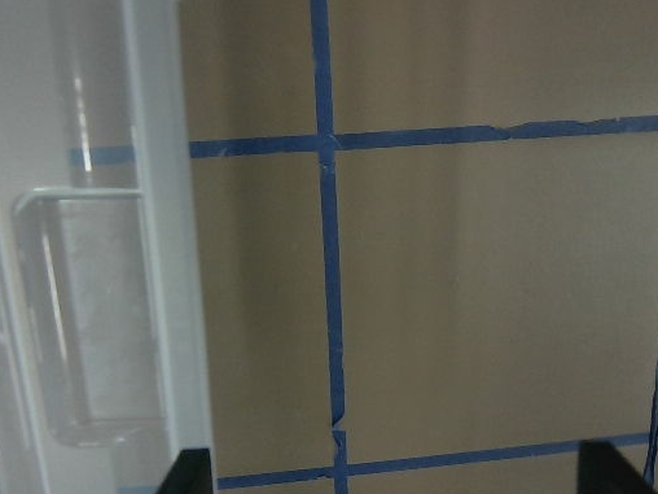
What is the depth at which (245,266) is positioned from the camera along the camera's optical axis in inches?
15.29

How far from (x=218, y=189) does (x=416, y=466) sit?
250mm

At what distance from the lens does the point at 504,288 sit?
408 mm

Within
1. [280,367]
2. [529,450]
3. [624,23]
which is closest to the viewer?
[624,23]

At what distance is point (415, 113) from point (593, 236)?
0.492 ft

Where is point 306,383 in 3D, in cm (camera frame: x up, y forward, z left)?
(-9.4, 41.8, 1.6)

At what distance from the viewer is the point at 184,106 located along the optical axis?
354 millimetres

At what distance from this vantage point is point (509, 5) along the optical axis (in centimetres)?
35.0

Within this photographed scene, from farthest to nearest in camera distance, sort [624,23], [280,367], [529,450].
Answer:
[529,450]
[280,367]
[624,23]

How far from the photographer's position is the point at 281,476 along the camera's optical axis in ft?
1.448

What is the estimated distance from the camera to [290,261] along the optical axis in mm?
390

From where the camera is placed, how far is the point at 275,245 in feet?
1.265

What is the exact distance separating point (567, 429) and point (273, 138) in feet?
1.004

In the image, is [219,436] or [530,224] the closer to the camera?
[530,224]

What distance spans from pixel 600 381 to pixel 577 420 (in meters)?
0.035

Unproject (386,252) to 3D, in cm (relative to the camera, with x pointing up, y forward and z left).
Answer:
(-0.3, 39.3, -3.8)

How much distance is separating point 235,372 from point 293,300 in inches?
2.59

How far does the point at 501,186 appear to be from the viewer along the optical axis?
38.5 cm

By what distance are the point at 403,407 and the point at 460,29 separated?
10.12 inches

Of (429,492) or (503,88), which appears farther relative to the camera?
(429,492)

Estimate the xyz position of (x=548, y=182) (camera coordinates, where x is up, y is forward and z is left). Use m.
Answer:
(0.042, 0.386, -0.142)

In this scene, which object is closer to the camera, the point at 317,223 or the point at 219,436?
the point at 317,223

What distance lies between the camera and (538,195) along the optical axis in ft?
1.274
